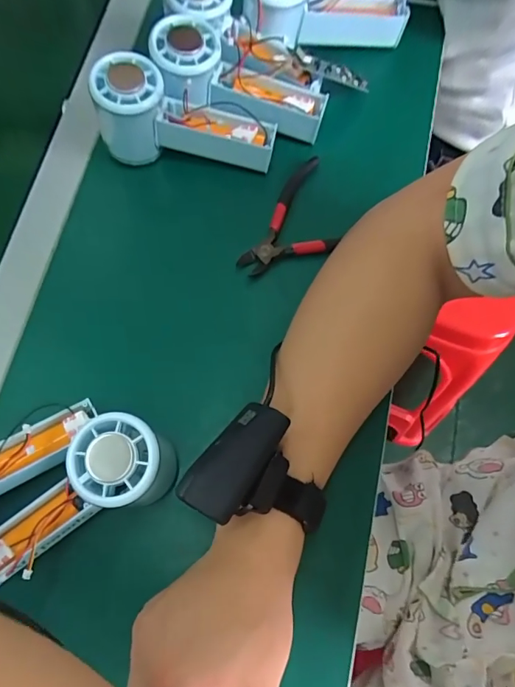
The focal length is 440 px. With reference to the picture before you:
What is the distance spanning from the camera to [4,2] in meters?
0.41

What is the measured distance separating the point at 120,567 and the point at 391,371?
0.747 ft

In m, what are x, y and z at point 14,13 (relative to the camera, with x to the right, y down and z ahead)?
(-0.205, -0.266, 0.415)

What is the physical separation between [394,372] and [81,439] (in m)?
0.21

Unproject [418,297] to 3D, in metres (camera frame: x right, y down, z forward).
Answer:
(0.101, -0.024, 0.292)

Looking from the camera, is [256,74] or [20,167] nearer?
[256,74]

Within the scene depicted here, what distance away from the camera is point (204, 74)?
40.2 cm

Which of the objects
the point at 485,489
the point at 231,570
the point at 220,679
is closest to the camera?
the point at 220,679

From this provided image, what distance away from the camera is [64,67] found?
46.9 cm

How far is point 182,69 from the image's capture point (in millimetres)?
393

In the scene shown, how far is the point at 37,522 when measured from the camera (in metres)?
0.27

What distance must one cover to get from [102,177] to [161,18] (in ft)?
0.43

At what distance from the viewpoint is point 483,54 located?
495 millimetres

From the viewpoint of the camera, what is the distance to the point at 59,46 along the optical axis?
1.476 ft

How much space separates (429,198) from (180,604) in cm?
28.8

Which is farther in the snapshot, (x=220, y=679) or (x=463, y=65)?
(x=463, y=65)

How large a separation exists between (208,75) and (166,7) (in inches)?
2.64

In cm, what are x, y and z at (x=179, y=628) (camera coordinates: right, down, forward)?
(-4.1, 15.1, 20.4)

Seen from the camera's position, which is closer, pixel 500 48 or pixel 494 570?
pixel 494 570

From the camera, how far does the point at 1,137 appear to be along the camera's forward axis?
1.749 feet

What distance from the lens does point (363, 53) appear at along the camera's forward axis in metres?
0.49

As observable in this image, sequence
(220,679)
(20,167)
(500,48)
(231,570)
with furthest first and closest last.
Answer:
(20,167) > (500,48) > (231,570) > (220,679)

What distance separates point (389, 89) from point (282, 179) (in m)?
0.16
